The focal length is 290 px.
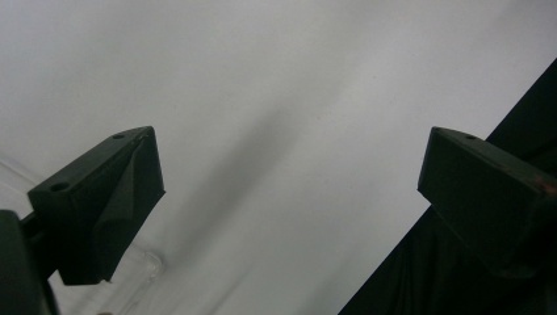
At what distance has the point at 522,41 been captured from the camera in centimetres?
18.0

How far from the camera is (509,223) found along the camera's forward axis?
0.061m

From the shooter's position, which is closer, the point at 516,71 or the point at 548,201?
the point at 548,201

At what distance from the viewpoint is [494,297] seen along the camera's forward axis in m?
0.265

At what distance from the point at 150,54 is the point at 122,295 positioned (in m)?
0.134

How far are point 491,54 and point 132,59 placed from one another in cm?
21.2

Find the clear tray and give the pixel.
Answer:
(141,263)

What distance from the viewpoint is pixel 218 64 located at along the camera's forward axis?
0.148 meters

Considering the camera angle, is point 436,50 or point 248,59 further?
point 436,50

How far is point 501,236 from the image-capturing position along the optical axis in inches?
2.46

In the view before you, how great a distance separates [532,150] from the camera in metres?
0.218

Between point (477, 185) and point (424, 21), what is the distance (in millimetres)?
135

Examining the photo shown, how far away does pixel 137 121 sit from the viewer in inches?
5.72

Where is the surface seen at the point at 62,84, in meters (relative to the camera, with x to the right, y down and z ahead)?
(-0.103, -0.035, 0.136)

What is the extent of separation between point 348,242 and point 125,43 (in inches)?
6.68

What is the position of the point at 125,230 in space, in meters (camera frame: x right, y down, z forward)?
(-0.038, 0.018, 0.071)

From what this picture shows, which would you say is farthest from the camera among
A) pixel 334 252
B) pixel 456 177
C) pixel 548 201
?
pixel 334 252

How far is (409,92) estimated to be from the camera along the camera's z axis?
6.79 inches
